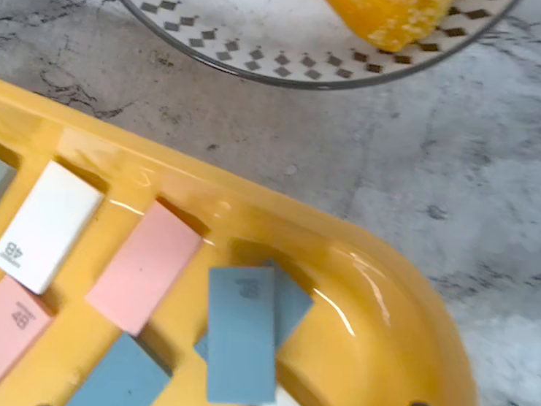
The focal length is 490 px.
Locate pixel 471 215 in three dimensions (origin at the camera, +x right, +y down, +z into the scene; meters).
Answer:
(0.085, 0.004, 0.220)

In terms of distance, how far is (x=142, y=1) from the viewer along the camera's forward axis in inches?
7.44

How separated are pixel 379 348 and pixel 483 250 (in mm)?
63

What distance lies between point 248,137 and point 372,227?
0.066 meters

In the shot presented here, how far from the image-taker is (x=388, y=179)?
8.68 inches

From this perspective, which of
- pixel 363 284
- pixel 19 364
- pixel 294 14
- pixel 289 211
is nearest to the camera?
pixel 289 211

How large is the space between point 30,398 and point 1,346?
2.4 centimetres

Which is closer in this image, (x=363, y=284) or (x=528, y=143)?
(x=363, y=284)

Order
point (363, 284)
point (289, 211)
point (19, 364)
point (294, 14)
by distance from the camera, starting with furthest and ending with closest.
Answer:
point (294, 14)
point (19, 364)
point (363, 284)
point (289, 211)

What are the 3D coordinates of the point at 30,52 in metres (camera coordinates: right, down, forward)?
(-0.116, -0.068, 0.223)

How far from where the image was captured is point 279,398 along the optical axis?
0.624ft

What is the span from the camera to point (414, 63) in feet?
0.601

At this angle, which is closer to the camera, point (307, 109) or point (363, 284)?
point (363, 284)

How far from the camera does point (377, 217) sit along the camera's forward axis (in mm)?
218

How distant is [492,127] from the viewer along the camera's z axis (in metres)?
0.226

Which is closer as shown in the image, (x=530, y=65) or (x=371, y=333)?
(x=371, y=333)

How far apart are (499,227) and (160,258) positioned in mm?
144

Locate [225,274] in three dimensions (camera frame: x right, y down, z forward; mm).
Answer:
(-17, 24, 185)

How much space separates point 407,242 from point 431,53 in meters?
0.075

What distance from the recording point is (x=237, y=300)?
7.27 inches

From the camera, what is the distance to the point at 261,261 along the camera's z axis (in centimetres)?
20.3

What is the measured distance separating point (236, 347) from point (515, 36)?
0.182m

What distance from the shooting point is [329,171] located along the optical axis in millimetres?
220
